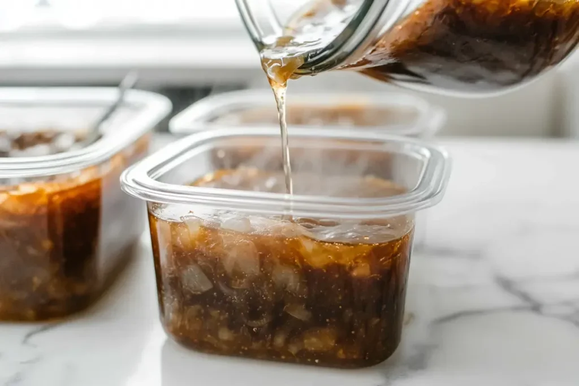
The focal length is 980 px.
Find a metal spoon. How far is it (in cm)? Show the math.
Position in the image: (113, 107)
Opposite edges: (85, 146), (136, 71)
Size in pixels = sqrt((136 - 85)^2 + (146 - 71)^2) = 91 px
Actual size ≈ 4.4 cm
Distance = focal length * actual size / size in pixels = 980 * 4.4 / 91 = 47.4 cm
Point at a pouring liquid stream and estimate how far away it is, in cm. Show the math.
Position in the image: (280, 91)
Opposite edges: (279, 58), (288, 194)
Size in pixels = sqrt((288 - 279)^2 + (194 - 58)^2) = 136 px
Actual size ≈ 5.2 cm
Distance = focal length * actual size / size in pixels = 980 * 5.2 / 136 = 37.5 cm
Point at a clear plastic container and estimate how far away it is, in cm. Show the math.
Position in the image: (285, 243)
Opposite edges: (153, 246), (410, 239)
Size in pixels = sqrt((410 - 153)^2 + (246 - 239)^2) = 257 px
Actual size ≈ 9.5 cm
Distance = focal length * actual size / size in pixels = 980 * 9.5 / 257 = 36.2 cm
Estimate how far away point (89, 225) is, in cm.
39.7
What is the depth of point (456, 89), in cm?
38.0
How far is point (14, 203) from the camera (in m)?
0.381
